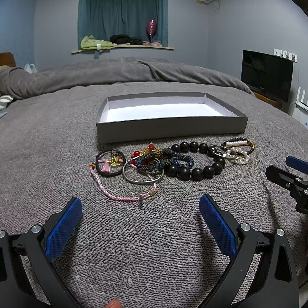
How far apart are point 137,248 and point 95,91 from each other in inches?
25.20

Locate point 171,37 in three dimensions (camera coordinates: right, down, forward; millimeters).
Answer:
(349, -1936, 1853)

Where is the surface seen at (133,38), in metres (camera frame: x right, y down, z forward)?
(-0.326, -2.134, 2.038)

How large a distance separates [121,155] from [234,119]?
0.219 meters

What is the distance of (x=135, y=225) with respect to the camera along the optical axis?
10.9 cm

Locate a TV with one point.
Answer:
(266, 74)

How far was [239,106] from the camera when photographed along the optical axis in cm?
45.4

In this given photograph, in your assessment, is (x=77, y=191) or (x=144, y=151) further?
(x=144, y=151)

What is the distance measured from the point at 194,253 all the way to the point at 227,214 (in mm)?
41

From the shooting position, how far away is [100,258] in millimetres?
82

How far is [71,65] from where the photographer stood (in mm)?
951

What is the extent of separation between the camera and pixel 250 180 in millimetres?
152

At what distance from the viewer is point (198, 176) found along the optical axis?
15.8 centimetres

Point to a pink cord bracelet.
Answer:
(114, 197)

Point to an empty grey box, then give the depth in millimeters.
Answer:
(171, 126), 228 millimeters

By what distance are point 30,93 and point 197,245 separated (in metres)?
1.042

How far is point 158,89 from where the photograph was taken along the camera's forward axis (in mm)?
572

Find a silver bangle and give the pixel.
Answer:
(143, 175)

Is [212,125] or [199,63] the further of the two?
[199,63]

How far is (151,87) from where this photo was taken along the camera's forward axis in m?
0.606

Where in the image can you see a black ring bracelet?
[109, 163]

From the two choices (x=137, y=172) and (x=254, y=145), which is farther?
(x=254, y=145)

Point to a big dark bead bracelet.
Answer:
(198,162)
